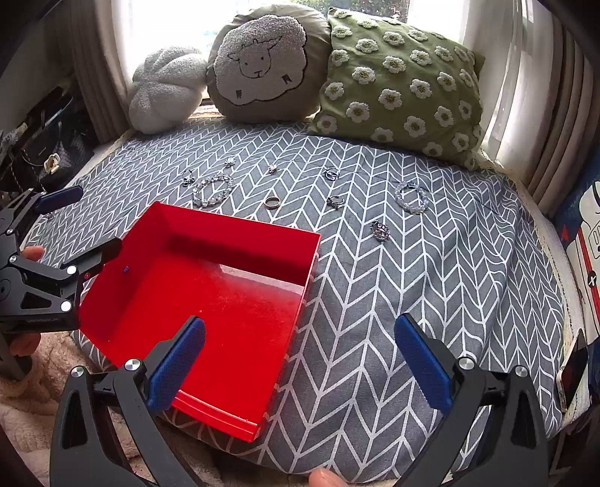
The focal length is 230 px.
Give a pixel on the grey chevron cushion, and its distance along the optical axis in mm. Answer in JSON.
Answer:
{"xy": [431, 284], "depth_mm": 228}

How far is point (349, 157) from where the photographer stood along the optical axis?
15.23 inches

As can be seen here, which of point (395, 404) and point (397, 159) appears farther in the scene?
point (397, 159)

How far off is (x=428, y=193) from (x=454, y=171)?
132mm

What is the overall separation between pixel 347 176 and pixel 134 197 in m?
0.382

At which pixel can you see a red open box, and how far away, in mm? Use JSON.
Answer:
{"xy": [240, 240], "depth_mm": 241}

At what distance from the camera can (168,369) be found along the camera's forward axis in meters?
0.071

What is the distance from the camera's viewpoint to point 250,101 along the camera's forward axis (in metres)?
0.453

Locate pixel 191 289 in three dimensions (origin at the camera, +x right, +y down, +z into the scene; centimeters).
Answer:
(-11.4, 4.2, 22.6)

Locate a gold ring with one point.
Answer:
[272, 202]

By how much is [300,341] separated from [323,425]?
8.0 cm

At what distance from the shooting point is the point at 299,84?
1.383ft

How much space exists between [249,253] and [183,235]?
9.4 centimetres

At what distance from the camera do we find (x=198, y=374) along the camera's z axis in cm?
17.2

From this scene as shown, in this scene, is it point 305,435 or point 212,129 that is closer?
point 305,435

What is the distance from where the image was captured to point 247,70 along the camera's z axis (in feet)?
1.314

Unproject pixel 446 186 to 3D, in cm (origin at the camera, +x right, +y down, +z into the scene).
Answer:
(26.8, -11.3, 34.5)

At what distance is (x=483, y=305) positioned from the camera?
0.200 m

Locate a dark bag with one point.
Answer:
(45, 150)

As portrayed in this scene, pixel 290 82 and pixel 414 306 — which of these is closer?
pixel 414 306

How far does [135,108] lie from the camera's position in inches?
18.27
